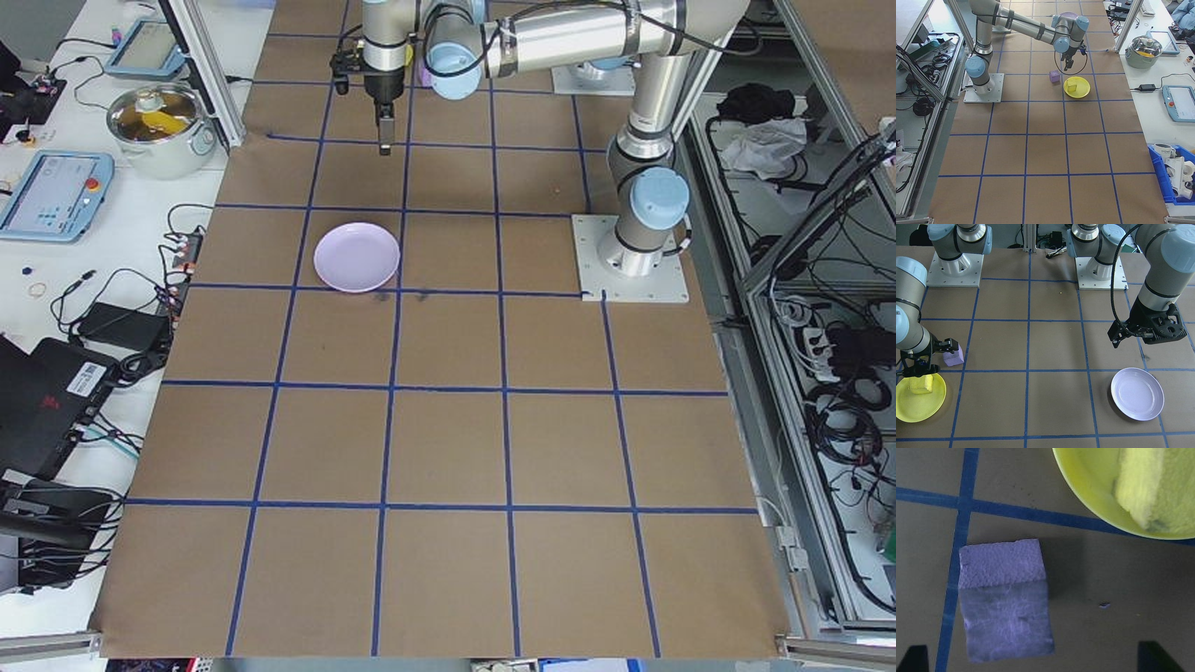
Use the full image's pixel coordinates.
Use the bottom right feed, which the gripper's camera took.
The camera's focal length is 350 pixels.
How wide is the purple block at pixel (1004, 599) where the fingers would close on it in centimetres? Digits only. 5.6
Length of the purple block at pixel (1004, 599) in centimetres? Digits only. 8.2
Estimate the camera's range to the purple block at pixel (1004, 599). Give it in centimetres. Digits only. 21.9
